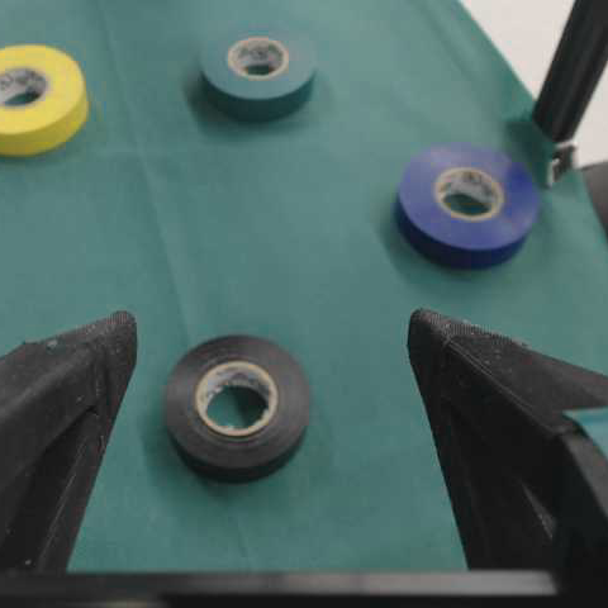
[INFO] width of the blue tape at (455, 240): 0.073 metres.
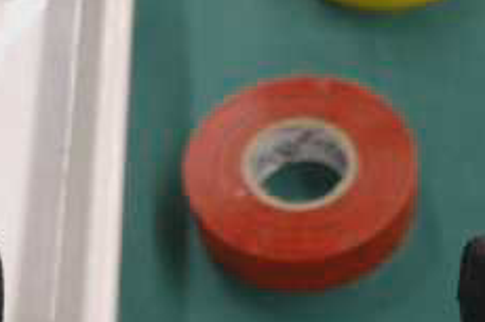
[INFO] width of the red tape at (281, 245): 0.073 metres.
